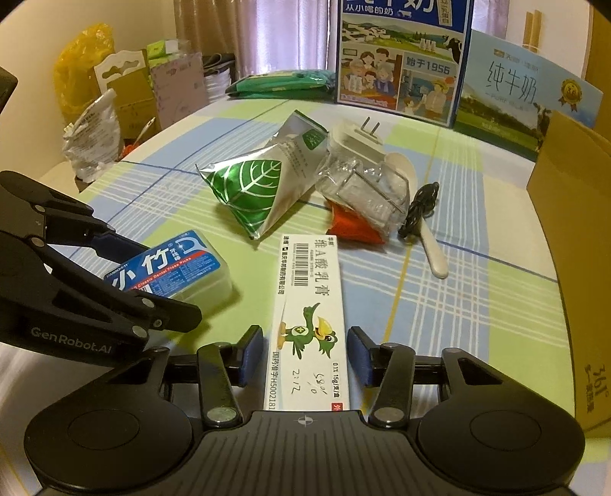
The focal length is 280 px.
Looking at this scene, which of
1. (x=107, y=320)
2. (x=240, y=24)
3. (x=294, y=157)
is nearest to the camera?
(x=107, y=320)

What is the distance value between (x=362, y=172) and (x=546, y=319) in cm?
20.7

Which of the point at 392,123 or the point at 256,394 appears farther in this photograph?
the point at 392,123

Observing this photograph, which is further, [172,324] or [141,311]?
[172,324]

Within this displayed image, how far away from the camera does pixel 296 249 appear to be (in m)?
0.17

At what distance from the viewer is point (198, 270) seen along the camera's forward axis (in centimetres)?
16.7

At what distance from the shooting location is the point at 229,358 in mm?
101

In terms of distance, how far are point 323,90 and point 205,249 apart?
45.2cm

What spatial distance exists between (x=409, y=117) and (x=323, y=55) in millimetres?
1049

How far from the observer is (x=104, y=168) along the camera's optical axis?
788 millimetres

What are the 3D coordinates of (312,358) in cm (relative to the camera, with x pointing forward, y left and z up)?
(12.1, -0.3, -4.2)

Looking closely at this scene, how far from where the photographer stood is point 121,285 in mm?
155

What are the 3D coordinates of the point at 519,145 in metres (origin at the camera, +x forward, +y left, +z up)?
(0.374, -0.387, 0.212)

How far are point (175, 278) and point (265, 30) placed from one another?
157.9 centimetres

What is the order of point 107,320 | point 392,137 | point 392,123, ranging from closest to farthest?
1. point 107,320
2. point 392,137
3. point 392,123

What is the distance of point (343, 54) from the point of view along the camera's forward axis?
0.41 metres

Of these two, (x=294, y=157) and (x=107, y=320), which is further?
(x=294, y=157)

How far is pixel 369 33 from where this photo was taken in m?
0.36

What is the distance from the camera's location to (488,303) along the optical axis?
187 mm

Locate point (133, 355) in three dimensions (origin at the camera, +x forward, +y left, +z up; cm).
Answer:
(9.4, 6.7, -3.6)

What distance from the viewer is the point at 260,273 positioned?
8.26 inches

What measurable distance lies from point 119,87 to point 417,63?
1.11 meters

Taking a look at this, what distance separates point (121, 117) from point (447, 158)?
3.949ft
